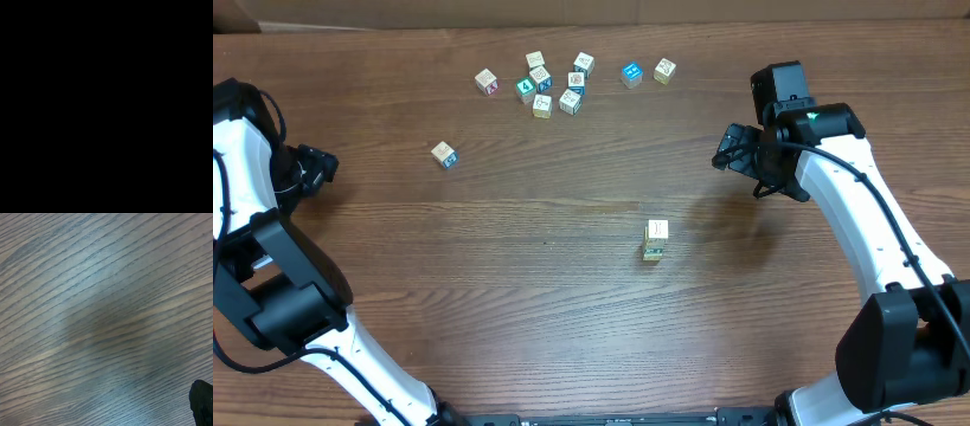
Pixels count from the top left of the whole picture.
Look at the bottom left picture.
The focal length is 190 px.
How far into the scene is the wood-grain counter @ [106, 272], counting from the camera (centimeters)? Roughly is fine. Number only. 21
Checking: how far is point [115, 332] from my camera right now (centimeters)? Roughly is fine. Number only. 22
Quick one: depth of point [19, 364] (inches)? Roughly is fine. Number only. 9
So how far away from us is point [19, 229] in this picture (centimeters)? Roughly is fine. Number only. 21
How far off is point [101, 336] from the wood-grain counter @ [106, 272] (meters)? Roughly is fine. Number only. 0.07
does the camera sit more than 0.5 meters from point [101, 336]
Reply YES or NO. NO
